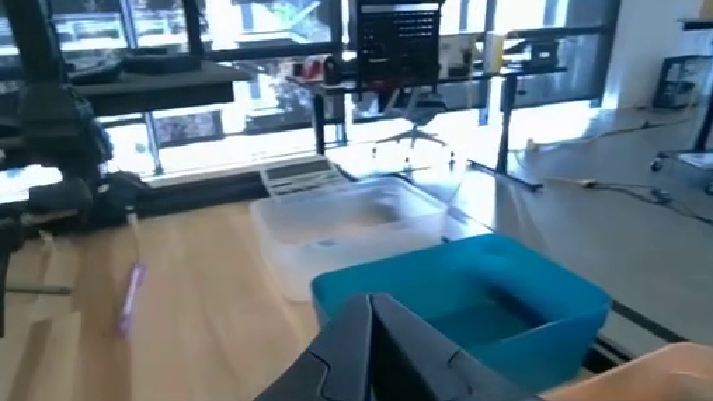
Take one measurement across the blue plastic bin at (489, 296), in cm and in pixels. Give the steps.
Physical span: about 17.2 cm
Opposite edges: (359, 265), (595, 337)
Span in the image = sqrt((595 - 359)^2 + (337 - 265)^2) = 247 px
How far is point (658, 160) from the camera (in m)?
3.267
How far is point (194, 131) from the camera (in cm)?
365.4
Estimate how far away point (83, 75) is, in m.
0.931
